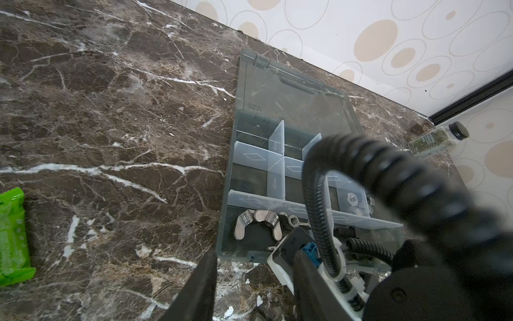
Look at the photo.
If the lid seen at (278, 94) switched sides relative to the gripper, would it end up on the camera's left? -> yes
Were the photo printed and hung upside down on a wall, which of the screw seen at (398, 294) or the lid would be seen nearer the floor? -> the lid
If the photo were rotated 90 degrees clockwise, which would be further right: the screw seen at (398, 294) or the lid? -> the lid
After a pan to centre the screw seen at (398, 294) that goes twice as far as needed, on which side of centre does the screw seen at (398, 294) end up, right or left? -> left
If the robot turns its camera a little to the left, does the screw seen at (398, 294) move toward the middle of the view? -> no
